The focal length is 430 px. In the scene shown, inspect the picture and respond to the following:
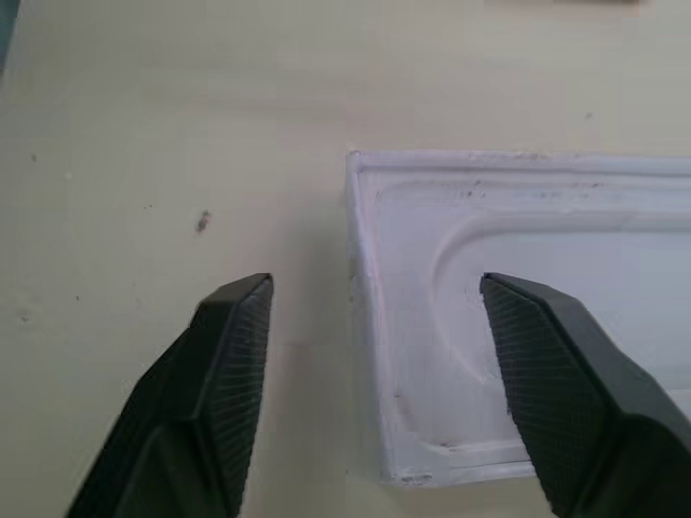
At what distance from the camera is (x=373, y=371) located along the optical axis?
108 millimetres

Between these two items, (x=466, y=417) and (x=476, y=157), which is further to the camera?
(x=476, y=157)

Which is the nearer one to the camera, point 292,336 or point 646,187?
point 292,336

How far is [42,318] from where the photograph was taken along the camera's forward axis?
0.115 metres

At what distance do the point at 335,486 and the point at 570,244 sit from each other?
0.107m

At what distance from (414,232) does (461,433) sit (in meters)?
0.057

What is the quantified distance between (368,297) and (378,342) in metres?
0.013

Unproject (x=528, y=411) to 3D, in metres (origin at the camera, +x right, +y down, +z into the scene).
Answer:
(0.034, 0.028, 0.077)

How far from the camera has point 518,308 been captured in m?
0.081

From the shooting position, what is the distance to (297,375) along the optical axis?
0.111 m

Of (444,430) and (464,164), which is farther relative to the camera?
(464,164)

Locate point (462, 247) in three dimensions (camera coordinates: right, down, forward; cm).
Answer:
(3.9, -0.3, 13.4)

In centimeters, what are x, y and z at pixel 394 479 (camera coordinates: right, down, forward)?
(1.2, 5.0, 9.5)

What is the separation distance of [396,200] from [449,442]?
0.228 feet

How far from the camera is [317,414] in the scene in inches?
4.17

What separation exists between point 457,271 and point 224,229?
0.242 ft

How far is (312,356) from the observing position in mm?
114

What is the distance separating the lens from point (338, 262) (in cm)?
12.8

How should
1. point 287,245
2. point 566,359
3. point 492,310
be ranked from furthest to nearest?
point 287,245
point 492,310
point 566,359

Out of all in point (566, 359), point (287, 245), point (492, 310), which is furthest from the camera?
point (287, 245)

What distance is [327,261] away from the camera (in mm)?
128

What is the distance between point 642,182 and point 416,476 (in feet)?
0.440

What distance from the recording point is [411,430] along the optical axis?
4.03 inches
